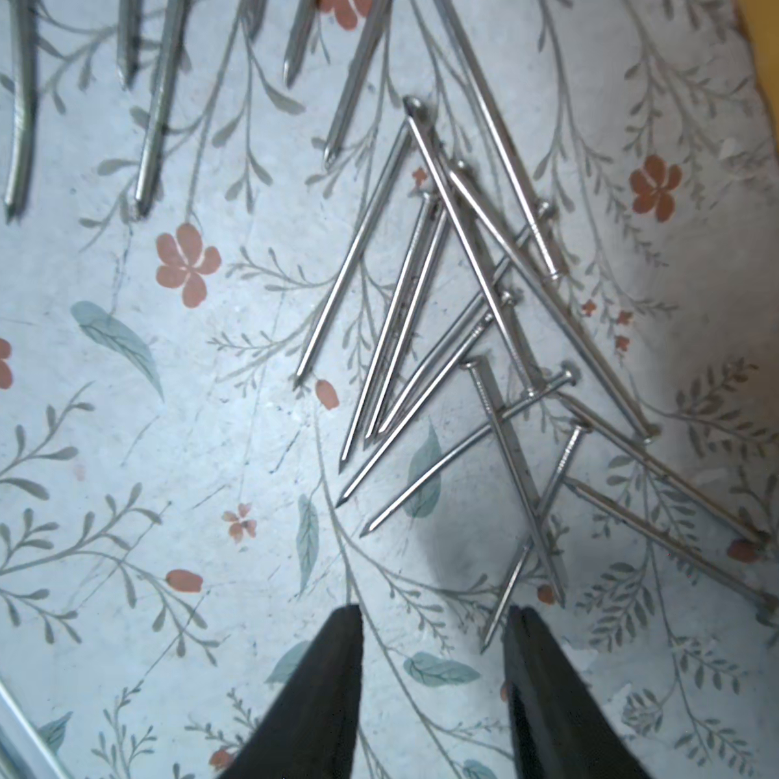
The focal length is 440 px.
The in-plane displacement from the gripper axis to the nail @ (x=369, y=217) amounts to 2.0 cm to the left and 7.3 cm up.
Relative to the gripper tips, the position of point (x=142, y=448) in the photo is higher.
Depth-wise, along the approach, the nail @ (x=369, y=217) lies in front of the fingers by 5.6 cm.
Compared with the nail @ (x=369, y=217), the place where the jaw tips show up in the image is lower.
